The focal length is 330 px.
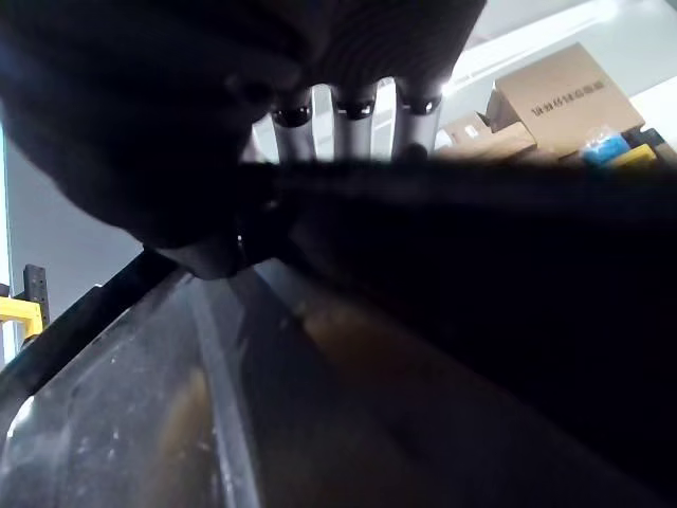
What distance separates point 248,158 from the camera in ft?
0.333

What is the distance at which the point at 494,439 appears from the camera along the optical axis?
115 mm

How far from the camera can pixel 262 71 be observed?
0.208 ft

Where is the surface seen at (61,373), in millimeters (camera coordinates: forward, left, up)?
(226, 178, -71)

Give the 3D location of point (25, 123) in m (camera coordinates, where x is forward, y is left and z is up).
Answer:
(0.065, 0.058, 0.029)

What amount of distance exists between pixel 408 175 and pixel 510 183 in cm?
2.4

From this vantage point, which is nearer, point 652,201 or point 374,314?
point 652,201

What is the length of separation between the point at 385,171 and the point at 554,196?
39 millimetres

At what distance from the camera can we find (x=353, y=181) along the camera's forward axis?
95 mm

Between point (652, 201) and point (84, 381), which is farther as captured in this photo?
point (84, 381)

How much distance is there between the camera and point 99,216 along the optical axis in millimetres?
91

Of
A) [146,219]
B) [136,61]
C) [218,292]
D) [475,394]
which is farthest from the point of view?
[218,292]

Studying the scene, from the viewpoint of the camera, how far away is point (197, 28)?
5.3cm

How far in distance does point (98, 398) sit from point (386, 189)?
21.1cm

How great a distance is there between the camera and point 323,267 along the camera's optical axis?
113 mm

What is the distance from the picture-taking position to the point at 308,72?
0.494 feet

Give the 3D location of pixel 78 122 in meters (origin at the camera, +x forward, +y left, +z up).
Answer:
(0.064, 0.047, 0.028)

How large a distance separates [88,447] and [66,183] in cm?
17.5

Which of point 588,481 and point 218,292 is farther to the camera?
point 218,292

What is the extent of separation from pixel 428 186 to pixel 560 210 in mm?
28

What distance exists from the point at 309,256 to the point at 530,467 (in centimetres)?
9.8

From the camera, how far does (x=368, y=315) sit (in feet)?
0.350

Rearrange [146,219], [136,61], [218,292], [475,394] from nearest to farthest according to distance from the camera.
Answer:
[136,61] → [146,219] → [475,394] → [218,292]
